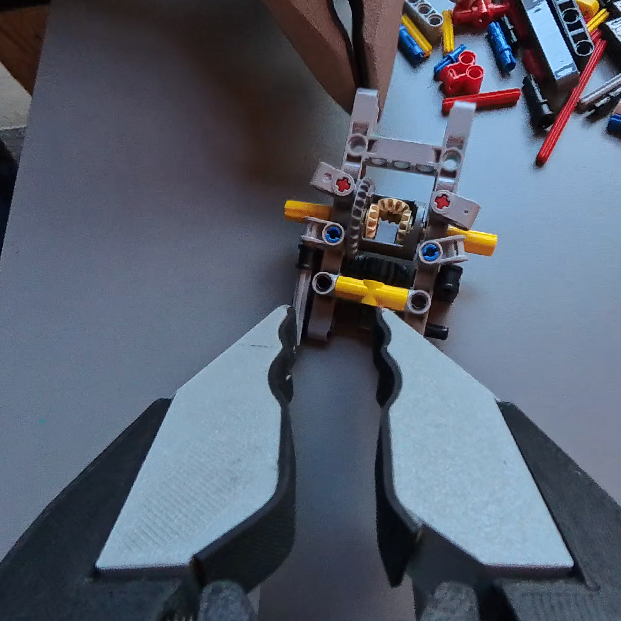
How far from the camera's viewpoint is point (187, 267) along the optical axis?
0.602ft

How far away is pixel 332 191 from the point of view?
0.153 metres

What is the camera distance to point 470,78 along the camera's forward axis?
187 millimetres

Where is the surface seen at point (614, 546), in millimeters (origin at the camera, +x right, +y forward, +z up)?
(46, 60, -35)

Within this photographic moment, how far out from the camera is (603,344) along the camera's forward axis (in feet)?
0.483

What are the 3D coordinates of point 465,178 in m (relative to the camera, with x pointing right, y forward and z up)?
(0.063, 0.180, 0.051)

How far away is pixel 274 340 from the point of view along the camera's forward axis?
0.378 ft

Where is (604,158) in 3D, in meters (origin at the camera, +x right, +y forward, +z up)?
(0.115, 0.173, 0.058)

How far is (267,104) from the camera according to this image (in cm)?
20.8

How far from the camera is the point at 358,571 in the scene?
133 mm

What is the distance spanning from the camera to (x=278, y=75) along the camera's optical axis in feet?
0.698

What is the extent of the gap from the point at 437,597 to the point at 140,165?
7.95 inches

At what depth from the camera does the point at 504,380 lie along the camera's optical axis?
148 mm
